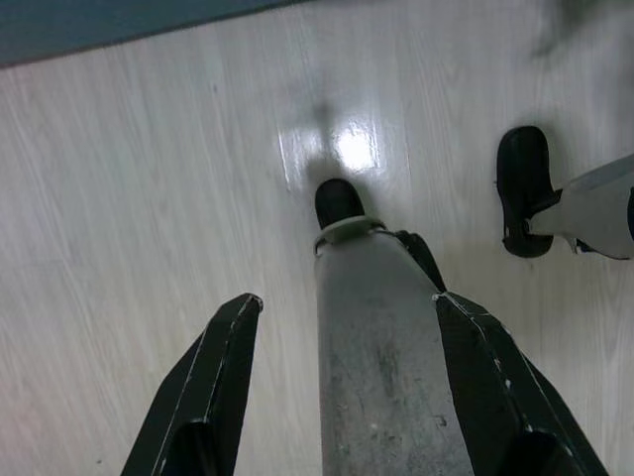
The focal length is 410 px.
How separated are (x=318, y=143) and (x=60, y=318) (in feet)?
1.779

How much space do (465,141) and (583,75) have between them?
0.602 ft

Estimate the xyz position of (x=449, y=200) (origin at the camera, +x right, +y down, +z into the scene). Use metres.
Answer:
(0.199, -0.054, 0.627)

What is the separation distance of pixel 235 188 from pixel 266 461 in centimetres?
50.0

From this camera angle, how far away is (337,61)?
0.587 meters

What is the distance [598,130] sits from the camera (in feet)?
1.924

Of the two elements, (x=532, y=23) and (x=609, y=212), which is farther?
(x=532, y=23)

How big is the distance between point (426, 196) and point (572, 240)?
210 millimetres

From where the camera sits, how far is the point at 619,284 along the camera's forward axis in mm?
635

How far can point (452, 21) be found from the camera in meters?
0.566

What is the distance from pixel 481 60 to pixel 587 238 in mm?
307

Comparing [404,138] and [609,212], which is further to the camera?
[404,138]

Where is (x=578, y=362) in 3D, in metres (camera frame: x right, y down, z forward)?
(0.431, 0.213, 0.671)

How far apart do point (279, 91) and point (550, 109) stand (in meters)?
0.395

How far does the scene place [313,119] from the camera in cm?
60.6

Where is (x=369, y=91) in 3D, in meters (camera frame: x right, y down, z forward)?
(0.072, -0.211, 0.593)

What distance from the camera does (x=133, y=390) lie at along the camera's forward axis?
27.52 inches

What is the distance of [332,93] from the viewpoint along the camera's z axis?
59.8 centimetres

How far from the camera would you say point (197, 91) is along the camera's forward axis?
598 millimetres

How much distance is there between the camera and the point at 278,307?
0.662 meters
